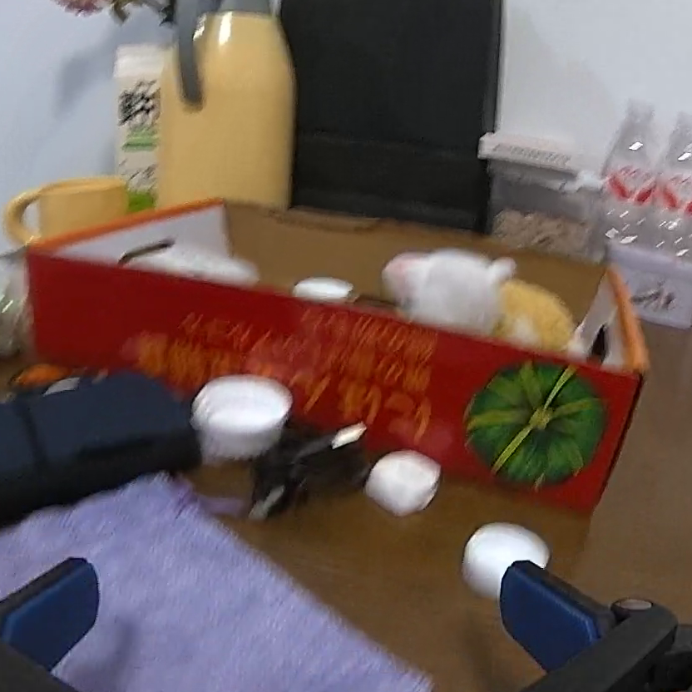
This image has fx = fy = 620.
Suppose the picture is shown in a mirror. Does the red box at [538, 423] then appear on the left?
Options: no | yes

yes

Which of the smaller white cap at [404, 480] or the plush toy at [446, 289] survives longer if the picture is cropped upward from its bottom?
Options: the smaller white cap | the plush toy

the plush toy

